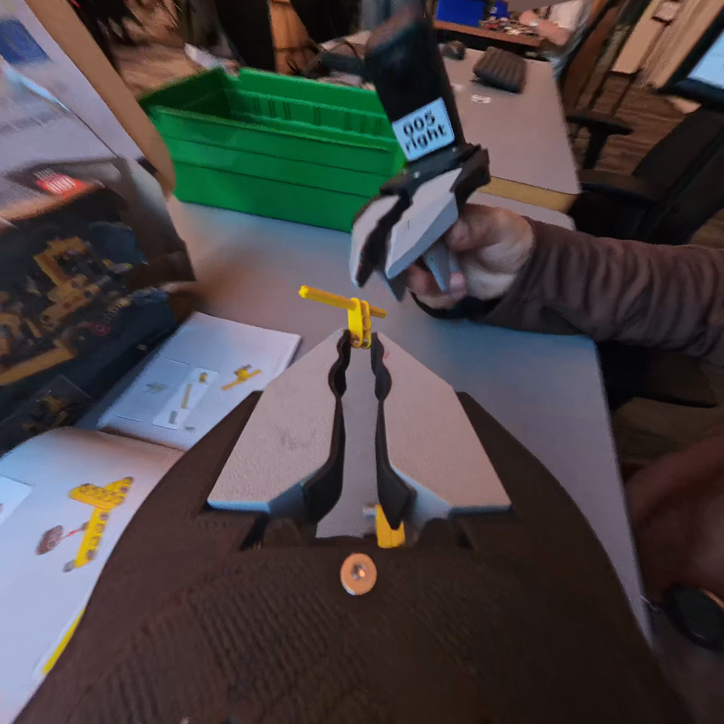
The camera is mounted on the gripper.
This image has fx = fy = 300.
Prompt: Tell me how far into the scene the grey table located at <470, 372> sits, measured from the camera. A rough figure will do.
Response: 27 centimeters

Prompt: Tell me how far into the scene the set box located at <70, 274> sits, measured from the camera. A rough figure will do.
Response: 17 centimeters

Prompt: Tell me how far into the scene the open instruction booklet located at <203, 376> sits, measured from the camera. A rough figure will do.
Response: 24 centimeters

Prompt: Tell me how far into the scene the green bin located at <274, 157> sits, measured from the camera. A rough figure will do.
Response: 32 centimeters

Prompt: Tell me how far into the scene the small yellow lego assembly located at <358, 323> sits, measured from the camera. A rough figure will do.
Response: 14 centimeters

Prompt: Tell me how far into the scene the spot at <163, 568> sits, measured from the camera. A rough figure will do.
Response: 5 centimeters

